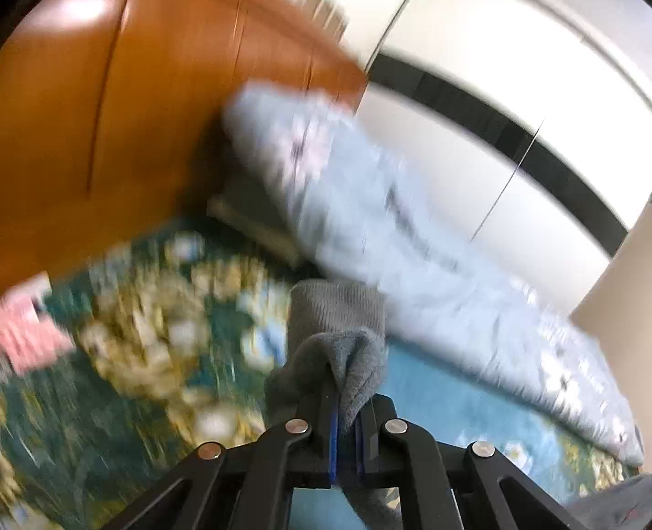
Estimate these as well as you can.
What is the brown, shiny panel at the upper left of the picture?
A headboard
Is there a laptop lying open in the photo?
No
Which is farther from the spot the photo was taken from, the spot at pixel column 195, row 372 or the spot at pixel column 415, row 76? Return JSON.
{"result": "spot at pixel column 415, row 76"}
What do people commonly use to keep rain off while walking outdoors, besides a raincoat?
An umbrella
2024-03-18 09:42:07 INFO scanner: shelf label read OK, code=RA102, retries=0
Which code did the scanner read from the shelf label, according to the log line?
The scanner read the code RA102.
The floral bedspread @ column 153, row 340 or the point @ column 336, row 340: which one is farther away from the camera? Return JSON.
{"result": "floral bedspread"}
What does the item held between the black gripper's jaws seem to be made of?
It seems to be made of soft, knitted fabric.
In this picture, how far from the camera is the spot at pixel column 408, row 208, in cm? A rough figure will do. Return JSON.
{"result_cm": 86}
